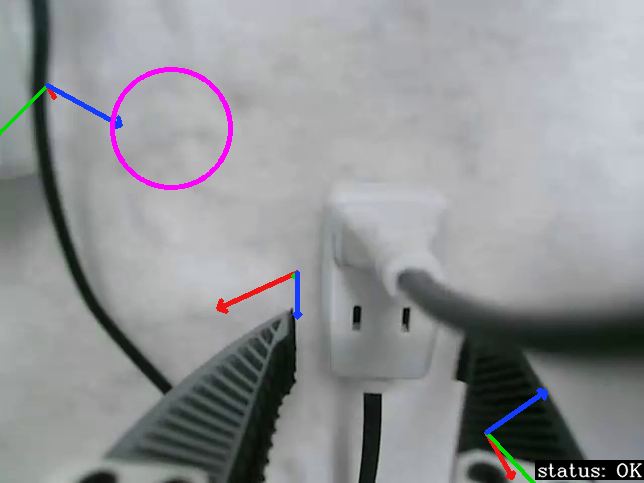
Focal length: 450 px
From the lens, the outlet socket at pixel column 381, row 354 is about 11 centimetres away.
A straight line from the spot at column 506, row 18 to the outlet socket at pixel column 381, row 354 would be 9 centimetres long.
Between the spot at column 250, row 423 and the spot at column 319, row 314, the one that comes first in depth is the spot at column 250, row 423.
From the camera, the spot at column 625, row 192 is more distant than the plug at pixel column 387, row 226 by 3 centimetres.
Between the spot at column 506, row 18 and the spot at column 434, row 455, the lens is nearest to the spot at column 506, row 18.
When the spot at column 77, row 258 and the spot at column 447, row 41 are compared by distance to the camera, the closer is the spot at column 447, row 41.
